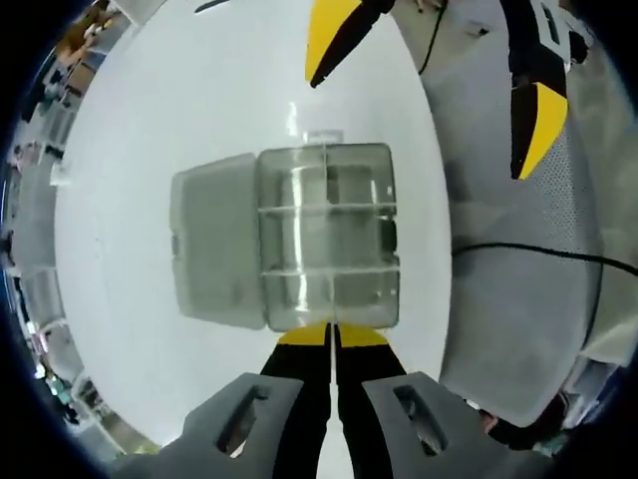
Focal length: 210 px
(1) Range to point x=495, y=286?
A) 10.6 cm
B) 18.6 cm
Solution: B
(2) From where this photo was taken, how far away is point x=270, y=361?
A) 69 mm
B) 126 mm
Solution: A
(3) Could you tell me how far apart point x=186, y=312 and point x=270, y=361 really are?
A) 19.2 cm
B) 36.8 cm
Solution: A
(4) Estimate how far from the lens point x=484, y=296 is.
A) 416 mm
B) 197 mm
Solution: B
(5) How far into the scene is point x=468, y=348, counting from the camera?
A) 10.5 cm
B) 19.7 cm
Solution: B
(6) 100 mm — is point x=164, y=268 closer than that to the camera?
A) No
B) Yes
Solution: A
